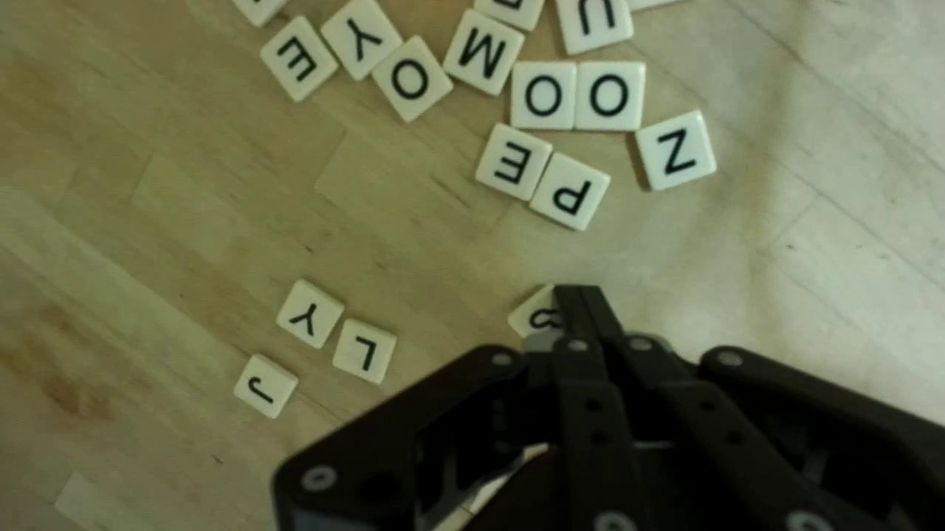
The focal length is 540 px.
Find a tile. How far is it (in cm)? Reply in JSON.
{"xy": [674, 142], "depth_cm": 15.6}
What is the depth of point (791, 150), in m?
0.155
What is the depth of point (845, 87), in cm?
14.9
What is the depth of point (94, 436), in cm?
21.9
